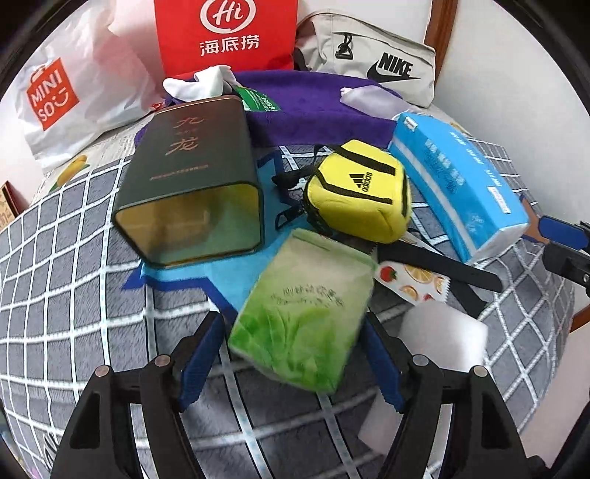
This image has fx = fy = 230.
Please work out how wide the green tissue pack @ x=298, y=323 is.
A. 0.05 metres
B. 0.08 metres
A
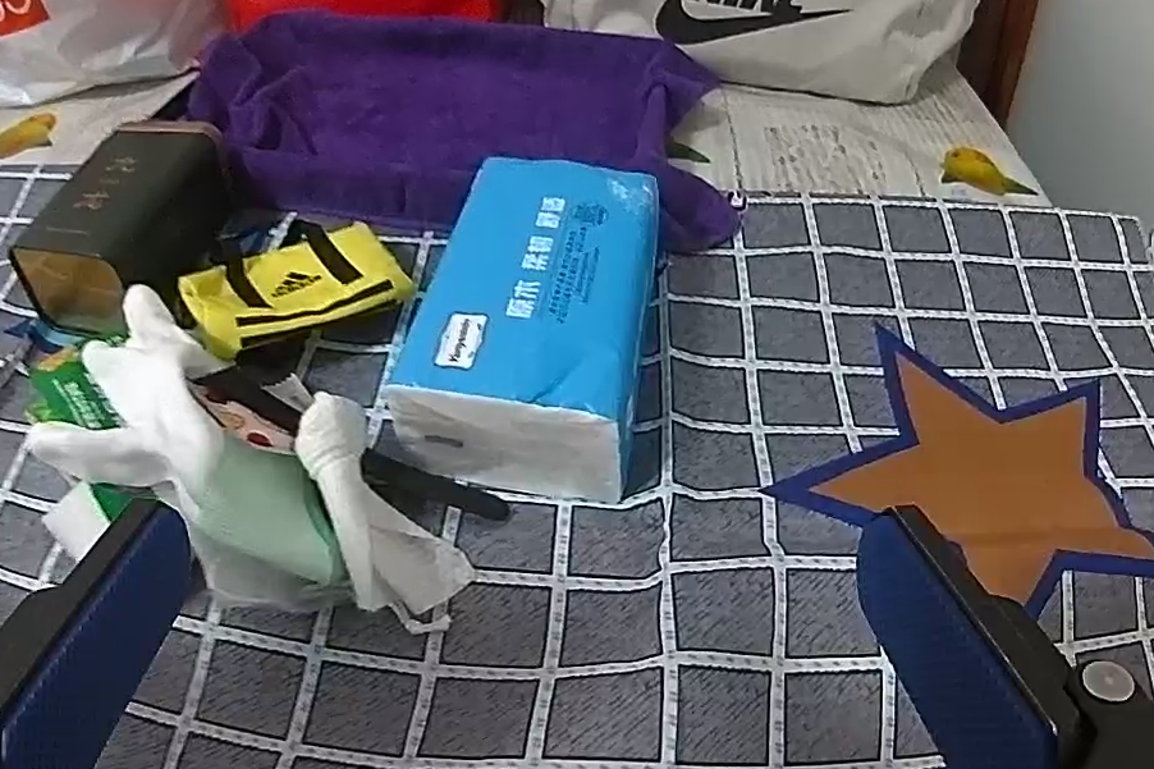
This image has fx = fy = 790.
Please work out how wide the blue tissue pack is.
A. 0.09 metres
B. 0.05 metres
A
